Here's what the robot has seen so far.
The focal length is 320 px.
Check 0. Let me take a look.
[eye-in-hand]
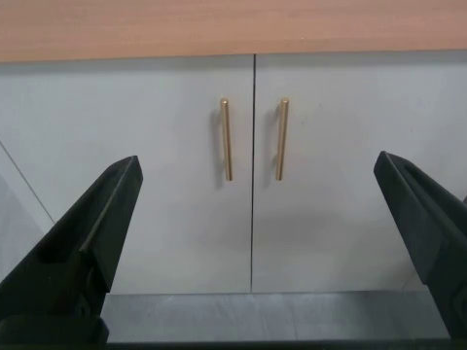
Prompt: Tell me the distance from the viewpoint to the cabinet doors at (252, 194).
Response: 582 millimeters

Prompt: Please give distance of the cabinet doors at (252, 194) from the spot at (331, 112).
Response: 208 millimeters

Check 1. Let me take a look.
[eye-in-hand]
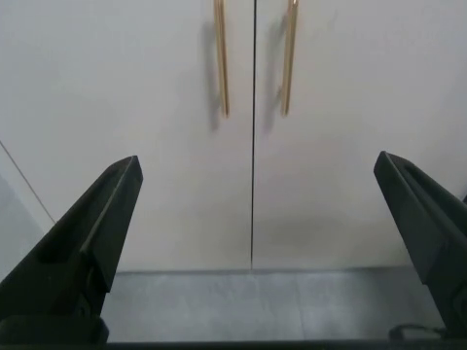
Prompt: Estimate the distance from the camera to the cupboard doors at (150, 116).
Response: 457 millimeters

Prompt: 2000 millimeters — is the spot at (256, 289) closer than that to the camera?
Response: yep

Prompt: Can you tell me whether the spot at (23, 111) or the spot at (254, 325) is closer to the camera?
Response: the spot at (23, 111)

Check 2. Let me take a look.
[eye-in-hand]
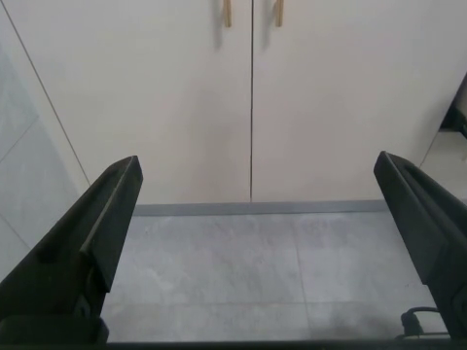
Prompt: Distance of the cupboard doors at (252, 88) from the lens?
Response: 619 millimeters

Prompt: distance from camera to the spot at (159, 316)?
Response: 758 millimeters

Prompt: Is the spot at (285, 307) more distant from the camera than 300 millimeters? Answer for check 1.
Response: yep

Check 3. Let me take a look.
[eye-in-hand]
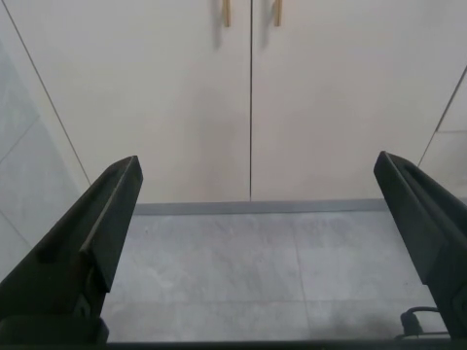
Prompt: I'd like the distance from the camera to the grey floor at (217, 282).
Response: 817 millimeters

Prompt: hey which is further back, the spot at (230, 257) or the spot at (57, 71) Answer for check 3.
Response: the spot at (230, 257)

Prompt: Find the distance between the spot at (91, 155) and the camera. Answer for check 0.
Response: 504 millimeters

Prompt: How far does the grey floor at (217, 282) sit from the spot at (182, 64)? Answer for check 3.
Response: 536 millimeters

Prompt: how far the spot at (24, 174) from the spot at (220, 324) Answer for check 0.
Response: 668 millimeters

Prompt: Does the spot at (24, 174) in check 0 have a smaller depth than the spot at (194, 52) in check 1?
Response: nope

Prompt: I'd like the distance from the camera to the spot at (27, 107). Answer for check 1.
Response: 441 millimeters

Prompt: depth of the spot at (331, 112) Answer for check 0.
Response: 455 millimeters

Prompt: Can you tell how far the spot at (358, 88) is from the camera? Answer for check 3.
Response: 625 millimeters

